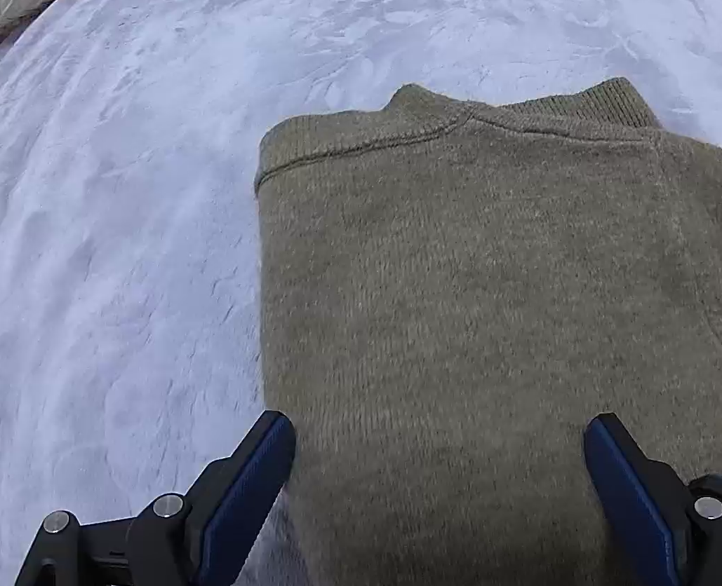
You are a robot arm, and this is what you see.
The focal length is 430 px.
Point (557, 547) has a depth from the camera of 3.3 inches.
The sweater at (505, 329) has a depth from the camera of 4.5 inches.
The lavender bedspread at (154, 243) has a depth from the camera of 7.6 inches.
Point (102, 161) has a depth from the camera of 9.1 inches.
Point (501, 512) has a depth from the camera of 3.5 inches.
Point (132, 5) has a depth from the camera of 12.6 inches.
